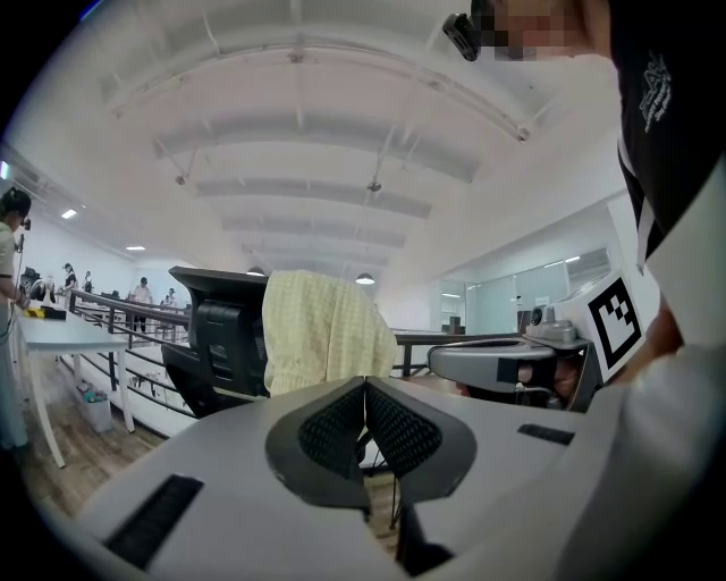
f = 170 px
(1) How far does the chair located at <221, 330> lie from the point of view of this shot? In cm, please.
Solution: about 15.5 centimeters
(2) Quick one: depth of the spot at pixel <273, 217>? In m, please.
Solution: about 3.700 meters
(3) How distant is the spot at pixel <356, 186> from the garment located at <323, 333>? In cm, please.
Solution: about 344.5 centimeters
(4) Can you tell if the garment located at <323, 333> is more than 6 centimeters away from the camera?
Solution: yes
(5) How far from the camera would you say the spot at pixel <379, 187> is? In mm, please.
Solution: about 2108 millimeters
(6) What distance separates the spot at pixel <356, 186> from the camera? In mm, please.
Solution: about 2940 millimeters
